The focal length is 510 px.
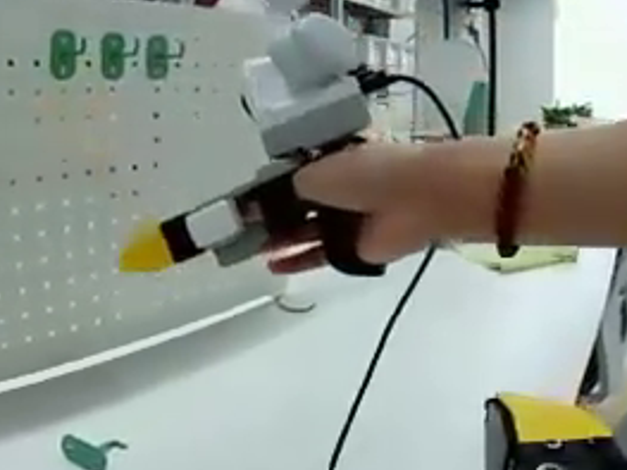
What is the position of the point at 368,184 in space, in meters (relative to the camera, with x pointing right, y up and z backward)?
(0.030, 0.027, -0.274)

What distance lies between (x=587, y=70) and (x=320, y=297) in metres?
5.483

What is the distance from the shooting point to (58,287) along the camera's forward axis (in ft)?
1.428

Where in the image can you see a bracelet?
(518, 189)

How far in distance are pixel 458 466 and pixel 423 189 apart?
0.258 meters

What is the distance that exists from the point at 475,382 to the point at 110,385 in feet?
1.228

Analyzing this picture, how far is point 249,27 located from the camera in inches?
21.69

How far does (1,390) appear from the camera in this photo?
403 millimetres

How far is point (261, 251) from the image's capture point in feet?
1.031

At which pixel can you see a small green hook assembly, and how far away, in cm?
(91, 454), 33.2 cm

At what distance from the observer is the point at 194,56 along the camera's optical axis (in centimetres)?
49.9

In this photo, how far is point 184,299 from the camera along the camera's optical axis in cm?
57.1

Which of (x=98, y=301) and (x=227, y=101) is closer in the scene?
(x=98, y=301)

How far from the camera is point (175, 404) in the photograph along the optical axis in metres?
0.443

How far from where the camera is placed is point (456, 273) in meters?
0.832

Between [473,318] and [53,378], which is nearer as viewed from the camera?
[53,378]

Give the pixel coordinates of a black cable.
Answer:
(368, 387)

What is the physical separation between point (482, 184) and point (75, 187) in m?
0.352

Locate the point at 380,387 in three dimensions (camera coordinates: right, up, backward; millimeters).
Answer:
(72, -155, -499)
